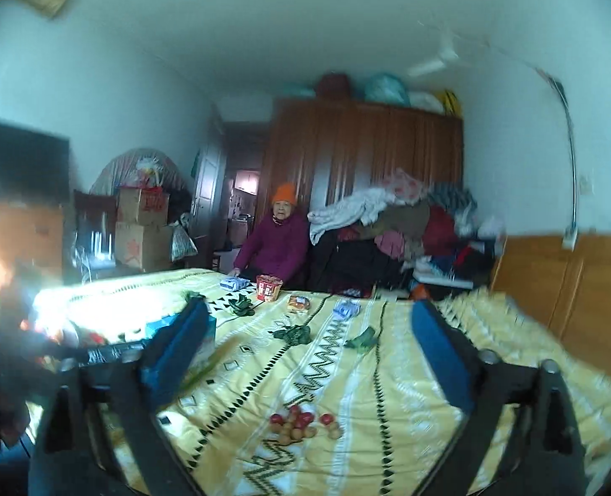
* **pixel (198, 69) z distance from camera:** 2.08 metres
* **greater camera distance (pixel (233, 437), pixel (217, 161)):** pixel (217, 161)
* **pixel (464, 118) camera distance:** 1.95 metres
